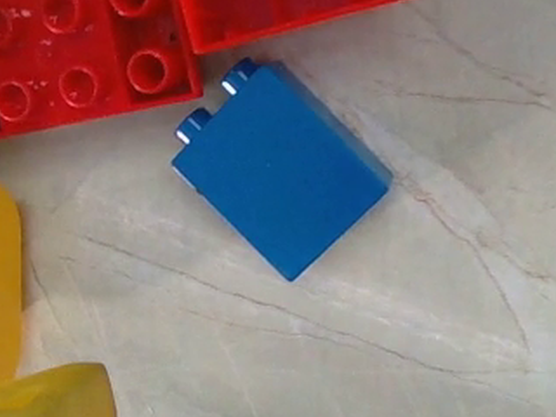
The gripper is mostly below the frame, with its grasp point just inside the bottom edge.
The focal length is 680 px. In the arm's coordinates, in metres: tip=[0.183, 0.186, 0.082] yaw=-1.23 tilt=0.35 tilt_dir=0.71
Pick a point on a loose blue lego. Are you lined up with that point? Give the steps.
Loose blue lego: at (282, 165)
Where the gripper would land: (381, 247)
Error right in the picture ≈ -0.021 m
Error up in the picture ≈ 0.022 m
Picture right, in the arm's axes = (cos(yaw), sin(yaw)) = (cos(-1.23), sin(-1.23)) = (0.334, -0.942)
Picture up, in the arm's axes = (-sin(yaw), cos(yaw)) = (0.942, 0.334)
Move = error right · picture right + error up · picture up = -0.021 · (0.334, -0.942) + 0.022 · (0.942, 0.334) = (0.014, 0.027) m
Target = tip + move = (0.183, 0.186) + (0.014, 0.027) = (0.197, 0.213) m
Length of the move = √(0.014² + 0.027²) = 0.030 m
Lined up (within 0.02 m)? 0.030 ≥ 0.02, so no
